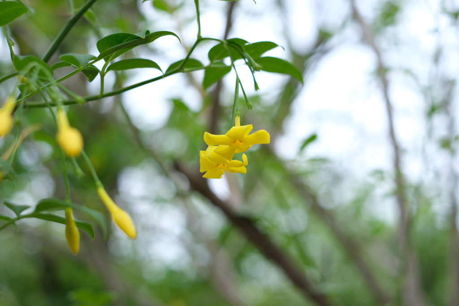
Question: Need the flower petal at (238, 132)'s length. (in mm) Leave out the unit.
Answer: 13

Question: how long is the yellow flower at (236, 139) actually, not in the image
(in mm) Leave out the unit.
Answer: 21

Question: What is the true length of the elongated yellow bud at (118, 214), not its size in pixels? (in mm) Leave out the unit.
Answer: 22

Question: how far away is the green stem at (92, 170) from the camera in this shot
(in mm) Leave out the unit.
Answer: 165

